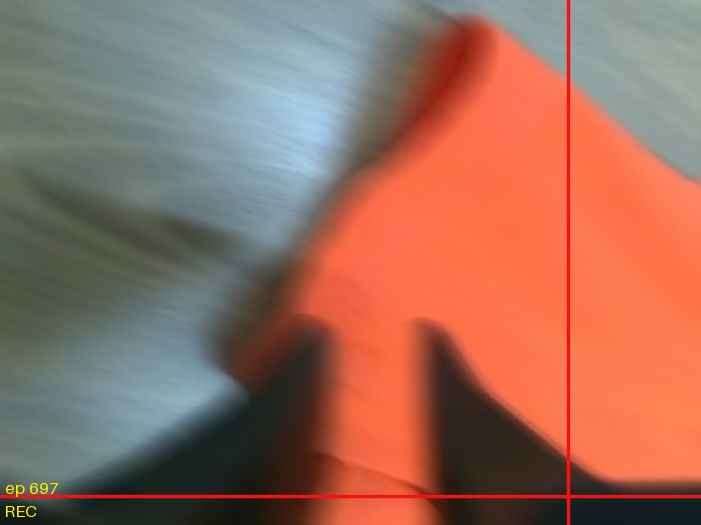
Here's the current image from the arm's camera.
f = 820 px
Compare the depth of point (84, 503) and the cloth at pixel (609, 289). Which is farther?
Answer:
cloth at pixel (609, 289)
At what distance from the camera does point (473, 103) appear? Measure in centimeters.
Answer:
17.2
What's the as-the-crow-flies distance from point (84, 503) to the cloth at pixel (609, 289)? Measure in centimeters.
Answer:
16.5
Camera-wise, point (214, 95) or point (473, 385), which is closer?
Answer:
point (473, 385)
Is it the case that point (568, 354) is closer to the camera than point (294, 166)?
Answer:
no
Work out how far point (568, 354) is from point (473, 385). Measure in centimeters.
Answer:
10.8
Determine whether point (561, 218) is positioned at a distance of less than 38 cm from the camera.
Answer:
yes
